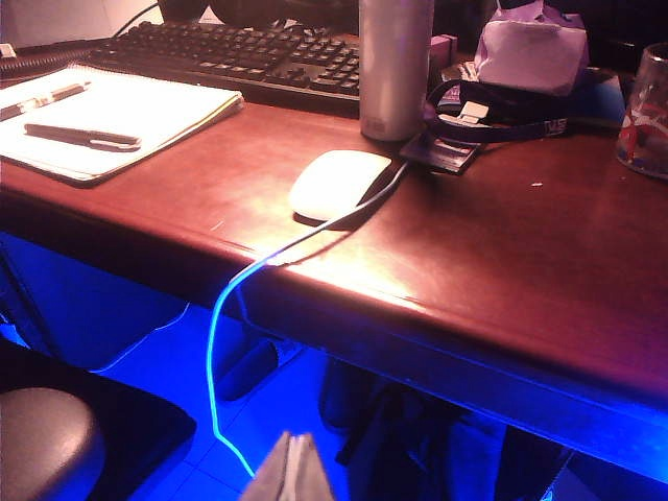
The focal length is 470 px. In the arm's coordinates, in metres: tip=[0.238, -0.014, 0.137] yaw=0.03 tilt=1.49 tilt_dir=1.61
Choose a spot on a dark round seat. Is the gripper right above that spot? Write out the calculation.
Dark round seat: at (48, 444)
Spot straight below the gripper: below the image
Gap right in the image ≈ -0.185 m
Gap up in the image ≈ 0.122 m
Image right, in the arm's axes = (cos(yaw), sin(yaw)) = (cos(0.03), sin(0.03)) = (1.000, 0.030)
Image up, in the arm's axes = (-sin(yaw), cos(yaw)) = (-0.030, 1.000)
Move = gap right × image right + gap up × image up = -0.185 × (1.000, 0.030) + 0.122 × (-0.030, 1.000) = (-0.189, 0.116) m
Goal = tip + move = (0.238, -0.014) + (-0.189, 0.116) = (0.049, 0.102) m
Distance to move = √((-0.189)² + 0.116²) = 0.222 m
Lined up (within 0.02 m)? 0.222 ≥ 0.02, so no
